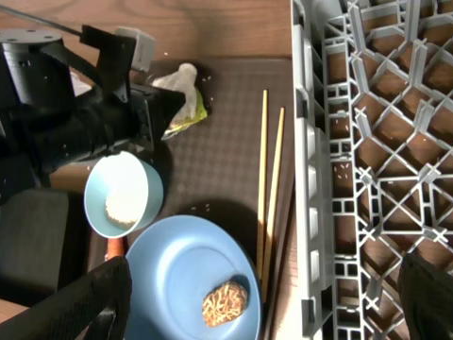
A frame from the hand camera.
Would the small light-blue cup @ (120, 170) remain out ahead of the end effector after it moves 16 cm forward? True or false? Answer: true
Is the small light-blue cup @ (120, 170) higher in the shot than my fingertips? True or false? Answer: true
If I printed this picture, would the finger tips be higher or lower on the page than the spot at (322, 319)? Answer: higher
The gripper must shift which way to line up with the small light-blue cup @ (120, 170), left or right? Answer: left
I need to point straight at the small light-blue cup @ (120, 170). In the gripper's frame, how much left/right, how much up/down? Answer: 21.6 cm left, 11.6 cm down
